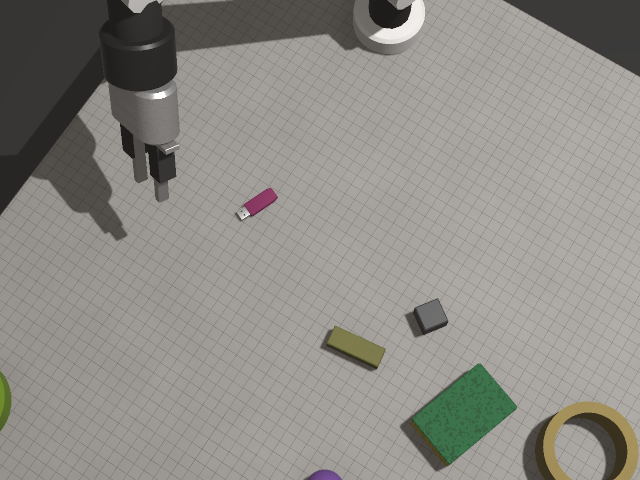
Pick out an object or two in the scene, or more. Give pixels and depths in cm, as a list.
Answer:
- block (355, 347): 121.3 cm

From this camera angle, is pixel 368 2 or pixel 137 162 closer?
pixel 137 162

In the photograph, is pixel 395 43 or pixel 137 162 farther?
pixel 395 43

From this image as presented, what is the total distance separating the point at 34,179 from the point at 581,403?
2.192 feet

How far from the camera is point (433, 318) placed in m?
1.213

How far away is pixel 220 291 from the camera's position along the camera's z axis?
49.30 inches

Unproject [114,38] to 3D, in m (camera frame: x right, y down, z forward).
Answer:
(-0.191, -0.187, 1.025)

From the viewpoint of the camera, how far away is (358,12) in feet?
4.298

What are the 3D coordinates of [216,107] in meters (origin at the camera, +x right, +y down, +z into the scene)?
(-0.123, -0.158, 1.315)

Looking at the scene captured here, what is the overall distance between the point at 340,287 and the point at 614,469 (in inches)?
14.05

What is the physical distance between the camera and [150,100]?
1.045 metres

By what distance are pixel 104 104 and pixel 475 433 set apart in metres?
0.577

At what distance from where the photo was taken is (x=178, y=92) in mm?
1321

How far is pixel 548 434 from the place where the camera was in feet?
3.798

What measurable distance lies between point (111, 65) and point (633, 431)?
65.0cm

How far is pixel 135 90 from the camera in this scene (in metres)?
1.043

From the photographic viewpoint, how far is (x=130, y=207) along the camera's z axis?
1281 millimetres

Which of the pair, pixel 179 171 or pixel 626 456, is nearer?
pixel 626 456
